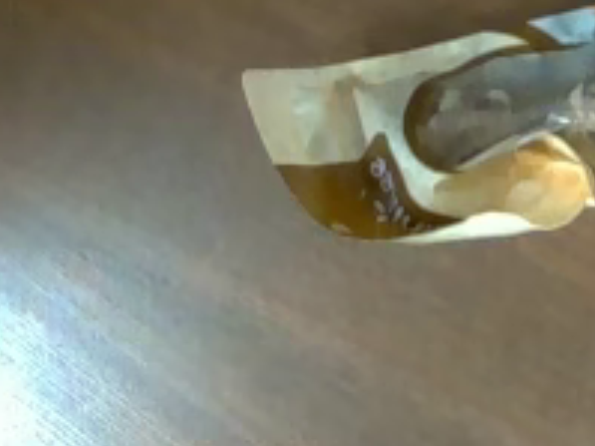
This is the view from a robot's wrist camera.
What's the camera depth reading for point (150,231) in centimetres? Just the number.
46.2
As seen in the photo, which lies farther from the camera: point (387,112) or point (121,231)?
point (121,231)
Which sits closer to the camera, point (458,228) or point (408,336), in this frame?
point (458,228)
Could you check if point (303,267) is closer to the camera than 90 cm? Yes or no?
Yes.
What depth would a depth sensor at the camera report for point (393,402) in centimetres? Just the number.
42.3
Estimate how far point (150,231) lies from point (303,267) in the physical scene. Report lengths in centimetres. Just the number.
7.6
